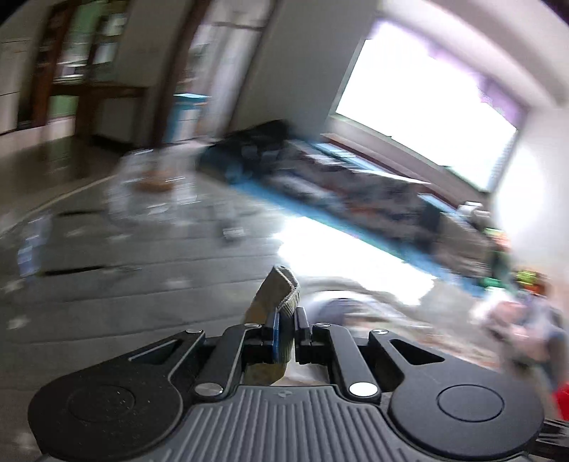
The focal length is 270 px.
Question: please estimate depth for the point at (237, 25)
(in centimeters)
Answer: Close to 293.9 centimeters.

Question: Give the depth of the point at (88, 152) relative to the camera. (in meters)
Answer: About 2.142 meters from the camera.

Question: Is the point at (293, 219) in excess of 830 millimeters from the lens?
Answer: no

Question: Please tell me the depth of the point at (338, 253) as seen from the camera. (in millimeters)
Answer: It's about 554 millimeters away.

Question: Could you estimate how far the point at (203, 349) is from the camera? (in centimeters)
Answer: It's about 9.0 centimeters away.

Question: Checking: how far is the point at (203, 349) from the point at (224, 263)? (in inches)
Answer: I get 12.0 inches.

